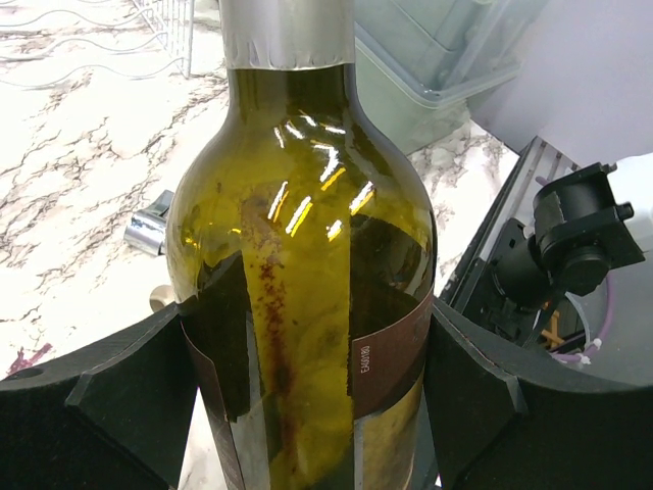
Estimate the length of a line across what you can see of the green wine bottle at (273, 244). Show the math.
Physical size ≈ 6.7 cm
Edges: (166, 244), (436, 244)
Size in pixels = 436 - 166 = 270 px
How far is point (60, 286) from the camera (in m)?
0.287
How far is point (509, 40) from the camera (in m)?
0.396
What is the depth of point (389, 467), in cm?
11.8
